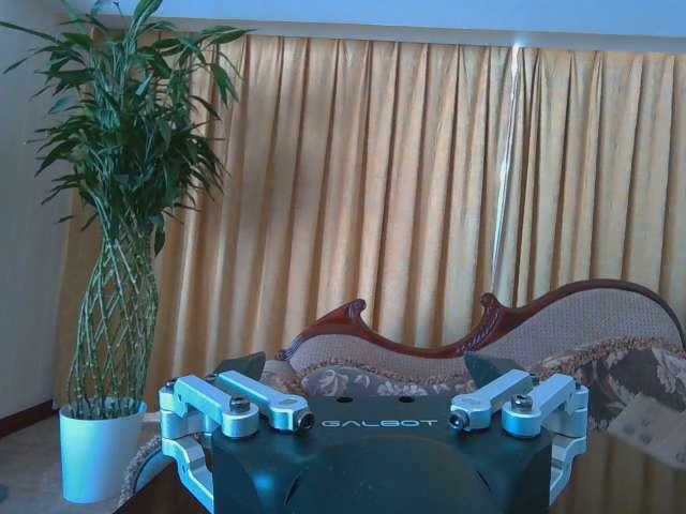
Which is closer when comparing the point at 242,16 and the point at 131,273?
the point at 131,273

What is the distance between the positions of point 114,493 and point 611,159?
114.50 inches

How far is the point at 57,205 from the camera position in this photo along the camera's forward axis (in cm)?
238.6

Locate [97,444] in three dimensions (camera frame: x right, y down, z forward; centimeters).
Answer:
(-98.8, 72.8, 166.9)

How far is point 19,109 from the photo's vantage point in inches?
83.27

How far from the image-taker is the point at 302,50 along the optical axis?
2438mm

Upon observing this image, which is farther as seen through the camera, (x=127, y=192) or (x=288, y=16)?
(x=288, y=16)

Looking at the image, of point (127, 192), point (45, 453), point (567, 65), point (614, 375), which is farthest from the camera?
point (567, 65)

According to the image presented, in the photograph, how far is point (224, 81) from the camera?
2022 mm

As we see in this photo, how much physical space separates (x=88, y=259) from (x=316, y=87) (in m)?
1.680

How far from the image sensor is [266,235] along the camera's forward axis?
2440 mm

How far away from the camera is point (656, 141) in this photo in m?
2.284

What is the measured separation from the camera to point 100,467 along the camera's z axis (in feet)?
5.518

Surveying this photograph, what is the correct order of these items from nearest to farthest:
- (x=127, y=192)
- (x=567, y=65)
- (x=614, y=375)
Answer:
(x=614, y=375)
(x=127, y=192)
(x=567, y=65)

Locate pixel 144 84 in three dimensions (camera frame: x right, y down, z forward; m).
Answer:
(-0.775, -0.694, 1.619)

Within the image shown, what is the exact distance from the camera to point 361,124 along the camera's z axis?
2.407 m

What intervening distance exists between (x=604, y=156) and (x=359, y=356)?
5.862 ft

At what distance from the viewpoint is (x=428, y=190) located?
2.362 m

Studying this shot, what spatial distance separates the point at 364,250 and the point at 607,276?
1335 millimetres

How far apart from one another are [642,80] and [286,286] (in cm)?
229.4

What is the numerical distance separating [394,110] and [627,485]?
2218 mm

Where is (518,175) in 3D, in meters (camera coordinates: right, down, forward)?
(0.960, -0.486, 2.320)

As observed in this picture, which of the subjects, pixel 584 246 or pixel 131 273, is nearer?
pixel 131 273
